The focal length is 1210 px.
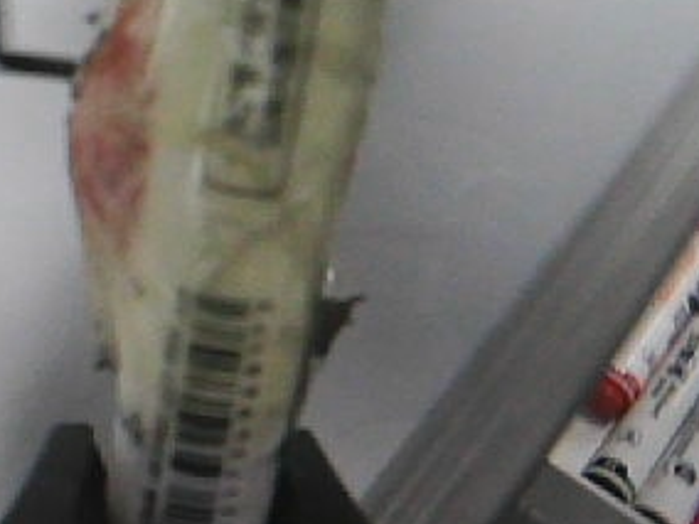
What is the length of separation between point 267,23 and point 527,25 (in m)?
0.16

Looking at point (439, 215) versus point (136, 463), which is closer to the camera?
point (136, 463)

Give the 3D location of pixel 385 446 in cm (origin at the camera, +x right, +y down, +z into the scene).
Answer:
(0.5, 2.9, 19.9)

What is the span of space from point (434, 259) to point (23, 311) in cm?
7.7

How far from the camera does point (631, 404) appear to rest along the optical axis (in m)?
0.41

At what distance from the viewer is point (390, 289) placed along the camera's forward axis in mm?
205

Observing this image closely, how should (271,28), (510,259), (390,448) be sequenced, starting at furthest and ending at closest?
(510,259), (390,448), (271,28)

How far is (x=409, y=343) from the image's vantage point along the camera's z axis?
20.6 centimetres

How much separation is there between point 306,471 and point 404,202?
0.11 meters

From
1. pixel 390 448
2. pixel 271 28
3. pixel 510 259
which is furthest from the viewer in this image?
pixel 510 259

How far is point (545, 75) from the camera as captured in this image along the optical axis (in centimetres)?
23.6

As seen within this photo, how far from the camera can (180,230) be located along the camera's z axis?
88 millimetres

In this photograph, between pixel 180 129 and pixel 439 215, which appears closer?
pixel 180 129

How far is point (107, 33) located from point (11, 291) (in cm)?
7.5

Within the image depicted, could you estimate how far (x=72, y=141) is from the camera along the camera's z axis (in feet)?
0.32

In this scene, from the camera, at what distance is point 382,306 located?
204 mm

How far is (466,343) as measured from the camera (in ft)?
0.70

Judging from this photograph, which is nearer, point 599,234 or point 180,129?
point 180,129

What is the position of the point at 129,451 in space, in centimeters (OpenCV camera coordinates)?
(-1.8, 1.5, 9.7)

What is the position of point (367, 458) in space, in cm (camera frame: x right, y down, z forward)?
(0.3, 3.1, 19.7)

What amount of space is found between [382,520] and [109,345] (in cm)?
10.5

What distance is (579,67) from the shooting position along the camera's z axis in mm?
242
